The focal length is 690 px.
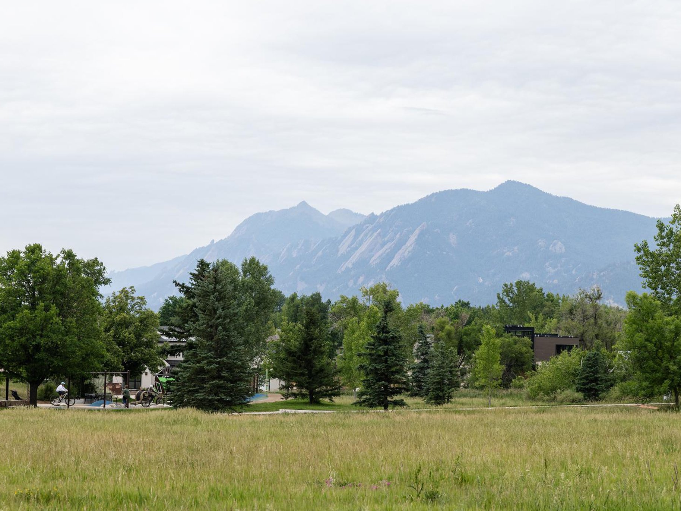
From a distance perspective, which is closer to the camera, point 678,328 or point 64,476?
point 64,476

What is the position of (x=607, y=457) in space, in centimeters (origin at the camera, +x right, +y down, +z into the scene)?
(534, 407, 1402)

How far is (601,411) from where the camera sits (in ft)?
130

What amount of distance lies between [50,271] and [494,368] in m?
42.2

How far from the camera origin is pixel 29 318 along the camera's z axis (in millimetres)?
45703

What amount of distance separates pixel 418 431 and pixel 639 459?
32.1ft

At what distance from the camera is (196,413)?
33.6m

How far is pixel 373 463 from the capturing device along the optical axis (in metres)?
13.2

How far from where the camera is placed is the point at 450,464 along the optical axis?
1299 centimetres

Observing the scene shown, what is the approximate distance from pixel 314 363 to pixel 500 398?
21.1 metres

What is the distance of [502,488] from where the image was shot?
1019cm

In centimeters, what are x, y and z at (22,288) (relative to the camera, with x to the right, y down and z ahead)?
(-2290, 237, 4859)

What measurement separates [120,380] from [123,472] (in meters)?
69.8

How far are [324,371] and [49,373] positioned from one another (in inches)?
943

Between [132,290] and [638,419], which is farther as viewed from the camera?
[132,290]

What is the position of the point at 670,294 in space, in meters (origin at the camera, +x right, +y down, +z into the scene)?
(27.92, 3.34, 59.53)

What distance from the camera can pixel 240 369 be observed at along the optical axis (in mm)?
46153

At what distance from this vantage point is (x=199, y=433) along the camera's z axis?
21.1 metres

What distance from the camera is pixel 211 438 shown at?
62.2 feet

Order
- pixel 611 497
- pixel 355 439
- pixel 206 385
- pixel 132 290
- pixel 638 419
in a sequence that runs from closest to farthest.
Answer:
pixel 611 497 → pixel 355 439 → pixel 638 419 → pixel 206 385 → pixel 132 290

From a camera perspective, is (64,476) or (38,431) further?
(38,431)

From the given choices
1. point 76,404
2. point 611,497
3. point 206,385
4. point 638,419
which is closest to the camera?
point 611,497

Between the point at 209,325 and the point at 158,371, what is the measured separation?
34.3 metres
